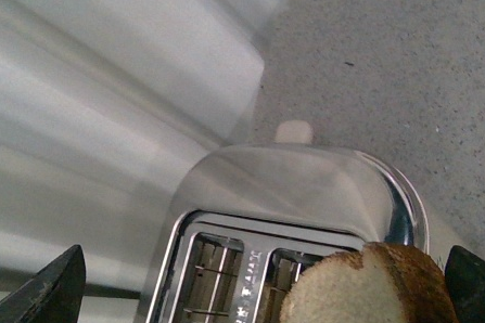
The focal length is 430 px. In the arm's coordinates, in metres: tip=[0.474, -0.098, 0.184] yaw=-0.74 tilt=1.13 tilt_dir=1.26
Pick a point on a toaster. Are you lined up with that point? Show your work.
Toaster: at (258, 211)
Where the gripper would land if lowered straight down: (325, 277)
Gap right in the picture ~ -0.068 m
Gap up in the picture ~ 0.051 m
Picture right, in the arm's axes = (cos(yaw), sin(yaw)) = (cos(-0.74), sin(-0.74)) = (0.738, -0.674)
Picture up, in the arm's axes = (-sin(yaw), cos(yaw)) = (0.674, 0.738)
Move = gap right * picture right + gap up * picture up = -0.068 * (0.738, -0.674) + 0.051 * (0.674, 0.738) = (-0.016, 0.083) m
Goal = tip + move = (0.474, -0.098) + (-0.016, 0.083) = (0.458, -0.015) m
Distance to move = sqrt((-0.016)**2 + 0.083**2) = 0.085 m
Lined up (within 0.02 m)? 0.085 >= 0.02, so no
